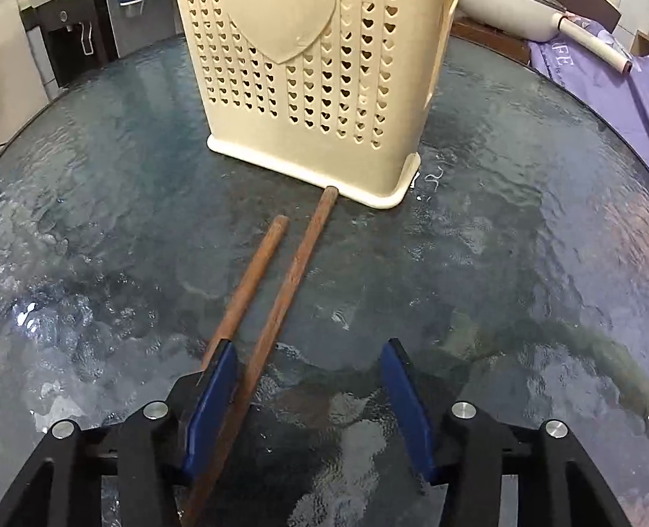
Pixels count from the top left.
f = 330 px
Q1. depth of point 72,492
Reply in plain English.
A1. The depth is 4.3 cm.

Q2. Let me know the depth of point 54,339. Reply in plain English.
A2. The camera is 12.2 cm from point 54,339.

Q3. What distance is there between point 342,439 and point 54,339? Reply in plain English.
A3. About 14.3 cm.

